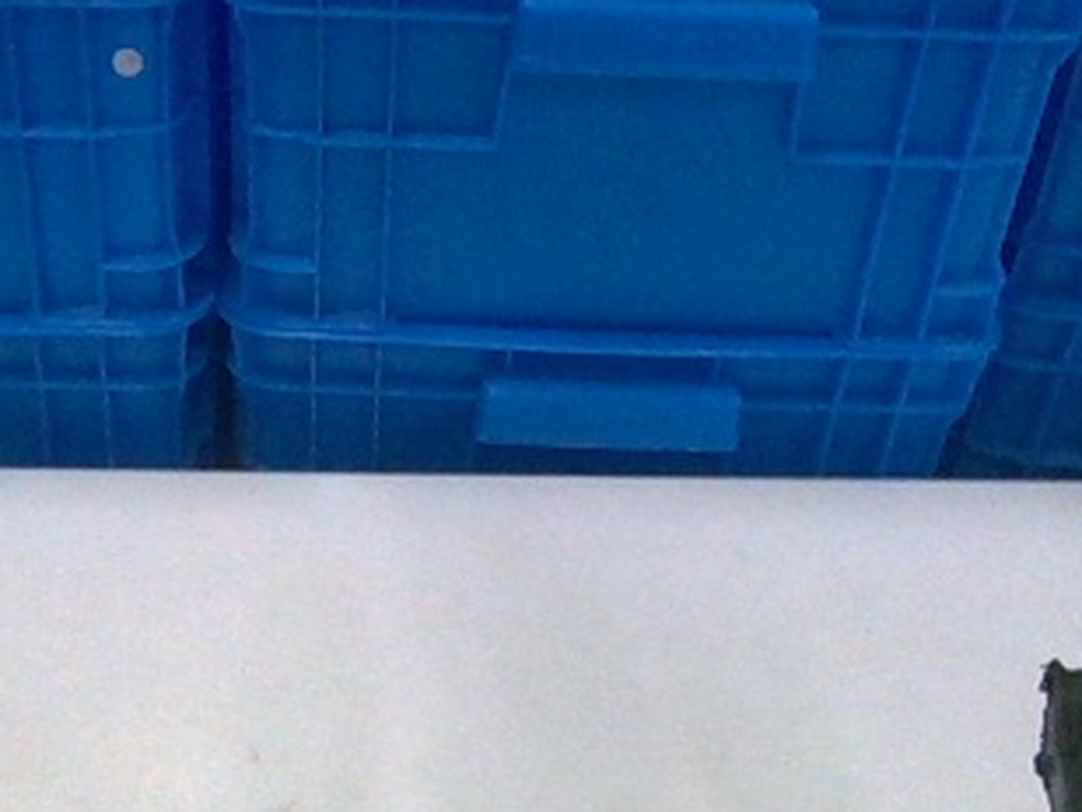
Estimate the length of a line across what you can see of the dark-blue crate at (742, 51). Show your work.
Real span ≈ 29.8 cm
Edge pixels: (231, 33), (1057, 63)
Span in the image = √((1057 - 231)² + (63 - 33)²) = 827 px
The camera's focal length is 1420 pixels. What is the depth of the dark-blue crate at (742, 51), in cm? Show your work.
Distance from the camera = focal length × real span / span in the image = 1420 × 29.8 / 827 = 51.2 cm
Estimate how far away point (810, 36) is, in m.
0.48
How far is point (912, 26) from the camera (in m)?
0.50
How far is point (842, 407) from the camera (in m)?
0.58
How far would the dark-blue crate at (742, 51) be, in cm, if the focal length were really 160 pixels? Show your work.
Distance from the camera = focal length × real span / span in the image = 160 × 29.8 / 827 = 5.8 cm
